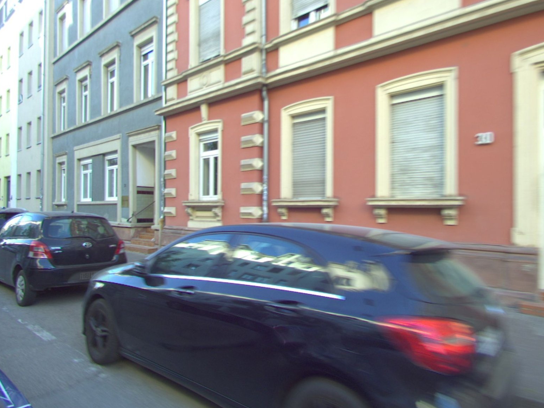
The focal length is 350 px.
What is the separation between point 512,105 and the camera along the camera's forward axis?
16.3 feet

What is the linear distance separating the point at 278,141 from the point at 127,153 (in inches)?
263

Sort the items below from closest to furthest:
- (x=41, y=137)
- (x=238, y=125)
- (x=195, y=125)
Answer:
(x=238, y=125) < (x=195, y=125) < (x=41, y=137)

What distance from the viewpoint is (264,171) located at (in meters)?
7.89

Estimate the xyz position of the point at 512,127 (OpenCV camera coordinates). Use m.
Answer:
(3.41, -1.05, 4.96)

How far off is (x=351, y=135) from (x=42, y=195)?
17203 millimetres

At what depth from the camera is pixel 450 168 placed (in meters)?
5.53

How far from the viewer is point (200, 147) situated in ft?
31.7

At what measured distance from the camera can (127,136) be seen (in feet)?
40.2

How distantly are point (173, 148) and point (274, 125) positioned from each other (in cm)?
361

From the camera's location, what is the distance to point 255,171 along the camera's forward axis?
26.4 feet

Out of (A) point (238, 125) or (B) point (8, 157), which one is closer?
(A) point (238, 125)

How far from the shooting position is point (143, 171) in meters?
12.5

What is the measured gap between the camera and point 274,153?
7.91 metres

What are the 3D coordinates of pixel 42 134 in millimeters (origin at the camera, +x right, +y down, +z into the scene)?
(-11564, -3384, 17724)

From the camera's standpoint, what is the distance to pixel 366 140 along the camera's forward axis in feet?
21.2

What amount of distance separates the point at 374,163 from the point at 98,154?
38.6ft

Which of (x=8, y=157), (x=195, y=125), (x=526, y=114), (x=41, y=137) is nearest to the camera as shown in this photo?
(x=526, y=114)

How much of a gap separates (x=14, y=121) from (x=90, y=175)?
35.0 ft

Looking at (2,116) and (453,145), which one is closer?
(453,145)

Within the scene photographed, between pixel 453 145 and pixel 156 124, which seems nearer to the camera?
pixel 453 145

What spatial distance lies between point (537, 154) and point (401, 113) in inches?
84.7

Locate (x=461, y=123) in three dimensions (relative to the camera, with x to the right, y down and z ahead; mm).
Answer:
(2911, -1201, 5389)
